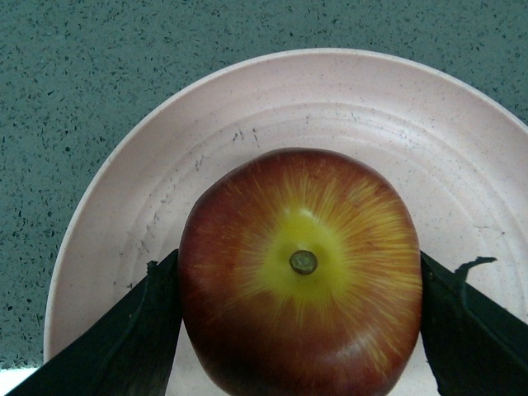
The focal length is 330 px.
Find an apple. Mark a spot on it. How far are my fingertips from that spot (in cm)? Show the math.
Where the fingertips would meet: pixel (297, 262), depth ~ 10.2 cm
Apple: pixel (299, 274), depth ~ 8.1 cm
Ahead = object depth - fingertip depth = 8.1 - 10.2 = -2.1 cm
Right of the fingertips ~ -0.1 cm
Down from the fingertips ~ -0.1 cm
Distance = sqrt(ahead**2 + right**2 + down**2) = sqrt((-2.1)**2 + (-0.1)**2 + (-0.1)**2) = 2.1 cm
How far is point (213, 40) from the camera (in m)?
0.186
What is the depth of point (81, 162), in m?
0.168
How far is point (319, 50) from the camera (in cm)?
15.0
